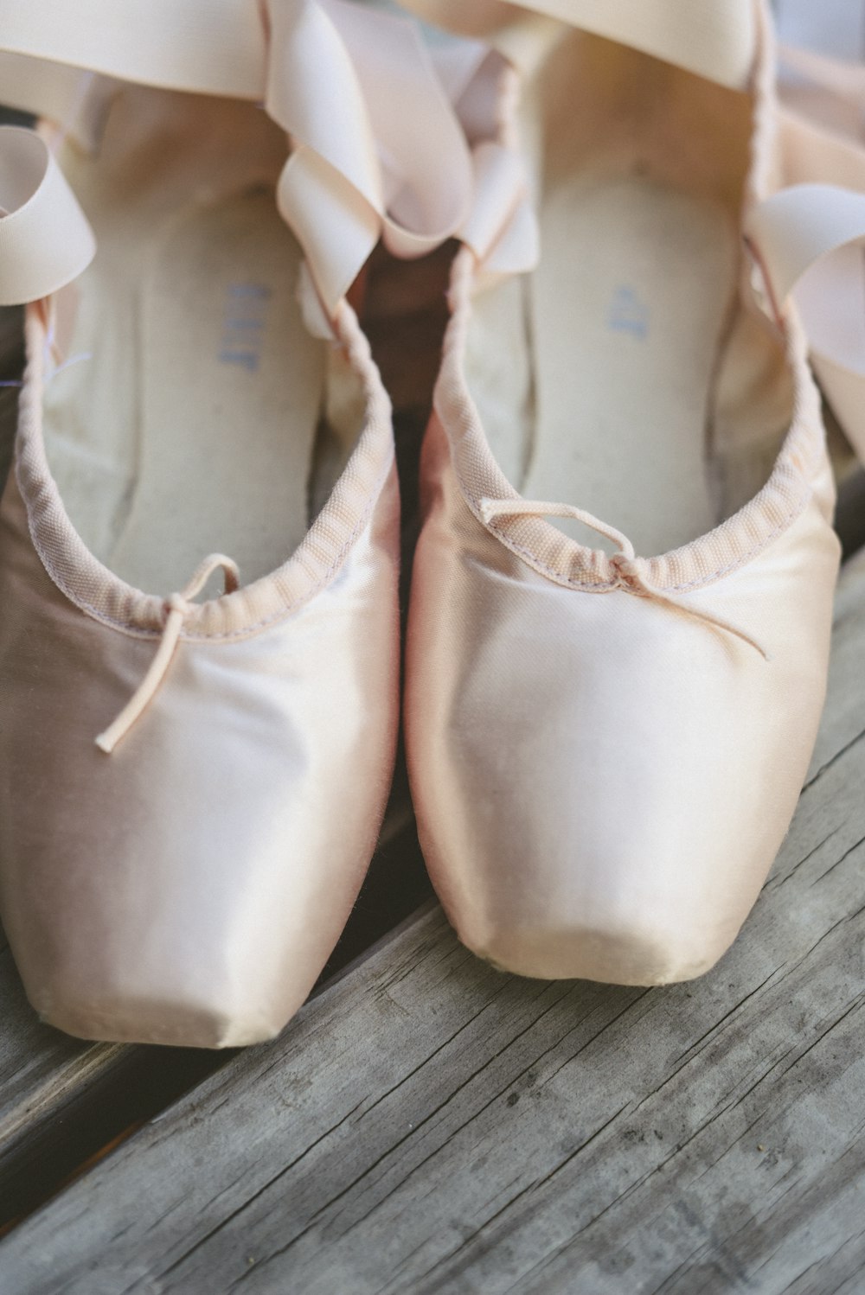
Question: State how much farther from the camera the shoe insole at (185, 348) is than the surface at (485, 768).
1: 65 mm
2: 194 mm
3: 135 mm
4: 94 mm
Answer: 4

Question: distance from the drawstring cord at (617, 561) to the shoe insole at (185, 348)?
1: 139 mm
2: 91 mm
Answer: 1

Question: How far away from the viewer does the drawstring cord at (617, 561) sit?
1: 198 mm
2: 343 mm
3: 114 mm
4: 595 mm
Answer: 2

Question: Depth reading at the surface at (458, 1026)?
1: 347 mm
2: 89 mm
3: 175 mm
4: 686 mm
Answer: 1

Question: What distance separates the surface at (418, 103) from the camera?
1: 414 mm
2: 159 mm
3: 256 mm
4: 668 mm
Answer: 1

Question: At what distance from the camera does the surface at (446, 1059) appear?
1: 344 mm
2: 564 mm
Answer: 1

